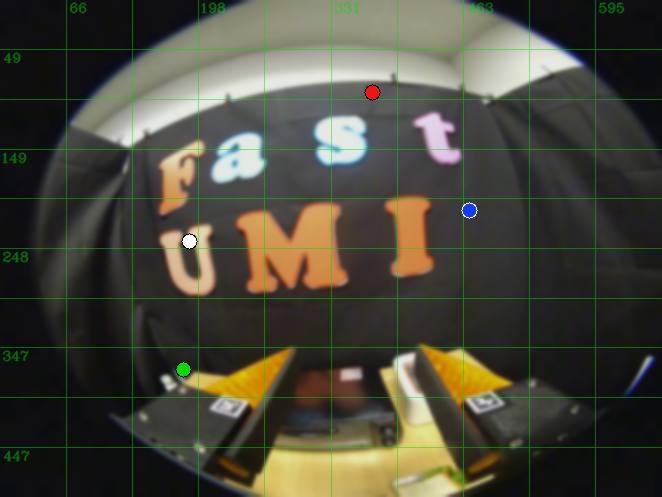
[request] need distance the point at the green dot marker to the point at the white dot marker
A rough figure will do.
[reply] 71 cm
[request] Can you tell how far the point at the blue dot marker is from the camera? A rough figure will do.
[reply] 71 cm
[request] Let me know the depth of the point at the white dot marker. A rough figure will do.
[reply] 76 cm
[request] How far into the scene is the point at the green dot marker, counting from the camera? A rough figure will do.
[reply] 76 cm
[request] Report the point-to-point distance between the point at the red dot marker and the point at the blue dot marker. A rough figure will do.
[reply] 70 cm
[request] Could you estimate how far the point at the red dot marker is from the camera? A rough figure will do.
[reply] 74 cm
